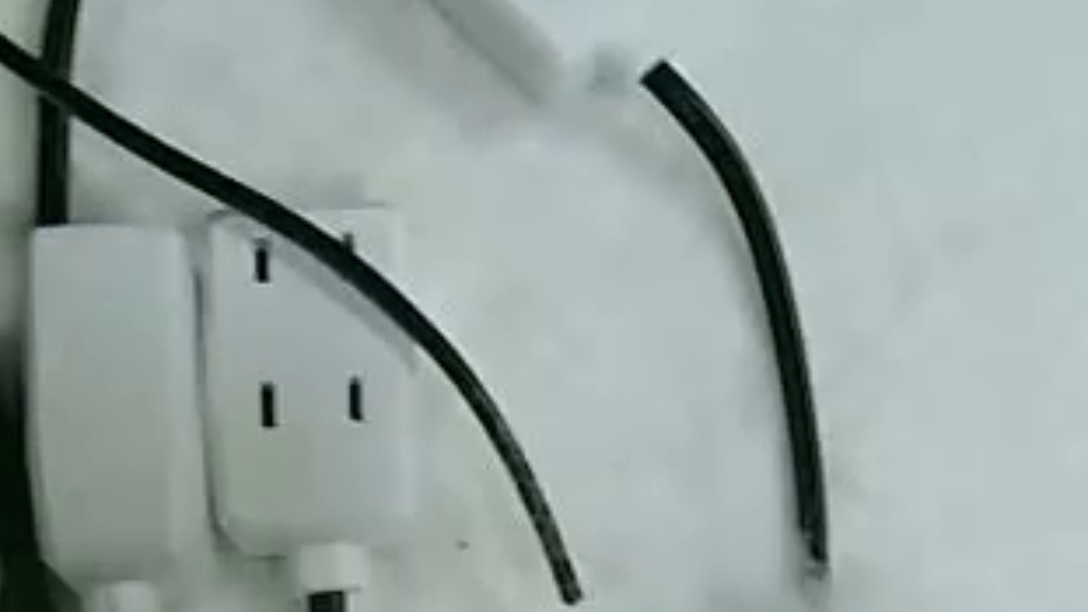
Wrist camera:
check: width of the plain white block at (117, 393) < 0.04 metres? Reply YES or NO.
YES.
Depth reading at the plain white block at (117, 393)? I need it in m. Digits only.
0.22
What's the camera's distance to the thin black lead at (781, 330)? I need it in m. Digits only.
0.26
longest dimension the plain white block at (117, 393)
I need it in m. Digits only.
0.05
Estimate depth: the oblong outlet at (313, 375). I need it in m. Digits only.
0.23
